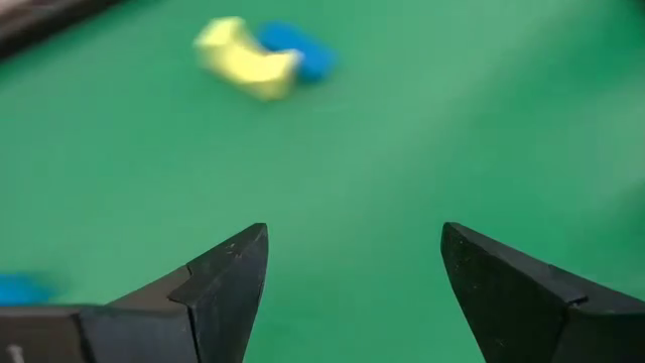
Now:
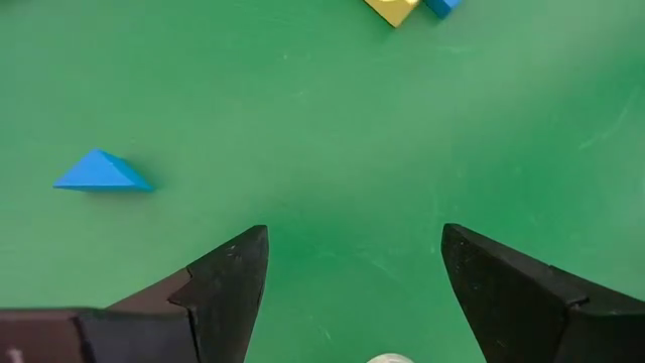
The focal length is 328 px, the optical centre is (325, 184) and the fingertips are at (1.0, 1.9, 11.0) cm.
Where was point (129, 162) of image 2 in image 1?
[29, 273]
